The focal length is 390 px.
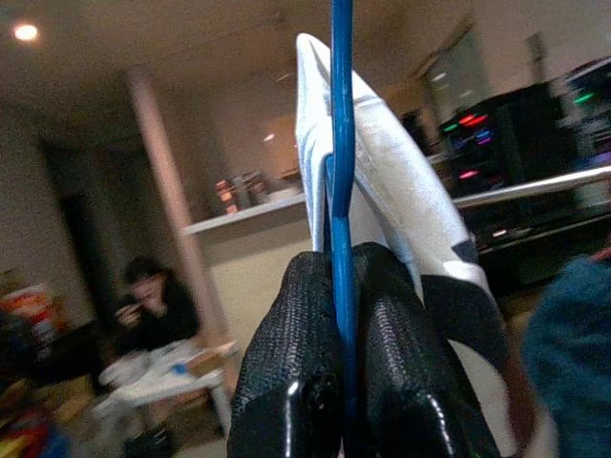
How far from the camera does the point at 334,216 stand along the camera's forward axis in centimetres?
7.8

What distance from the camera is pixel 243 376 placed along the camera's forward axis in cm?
6.2

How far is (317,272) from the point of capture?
75mm

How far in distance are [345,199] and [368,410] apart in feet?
0.126

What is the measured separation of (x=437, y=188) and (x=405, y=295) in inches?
2.82

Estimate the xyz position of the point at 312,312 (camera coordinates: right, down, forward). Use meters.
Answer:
(0.001, 0.015, 0.066)

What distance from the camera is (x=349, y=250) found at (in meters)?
0.075

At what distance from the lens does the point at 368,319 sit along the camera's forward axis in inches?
2.67

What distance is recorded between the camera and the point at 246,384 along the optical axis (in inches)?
2.37

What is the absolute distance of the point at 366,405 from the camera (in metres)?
0.064

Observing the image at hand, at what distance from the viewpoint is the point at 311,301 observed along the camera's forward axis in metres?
0.068

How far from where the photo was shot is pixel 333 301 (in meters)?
0.071

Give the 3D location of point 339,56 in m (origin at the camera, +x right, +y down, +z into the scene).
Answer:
(0.007, -0.034, 0.077)

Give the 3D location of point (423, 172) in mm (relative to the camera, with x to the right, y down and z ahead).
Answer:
(41, -18, 133)
